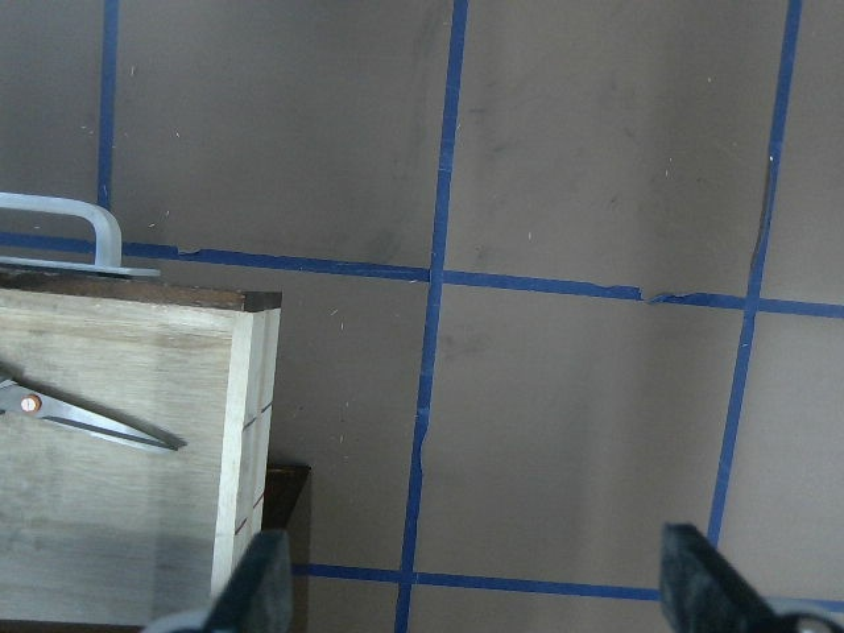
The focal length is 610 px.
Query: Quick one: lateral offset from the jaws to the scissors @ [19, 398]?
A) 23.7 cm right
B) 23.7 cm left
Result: B)
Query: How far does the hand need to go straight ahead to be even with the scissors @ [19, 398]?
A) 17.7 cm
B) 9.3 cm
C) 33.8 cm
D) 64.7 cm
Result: A)
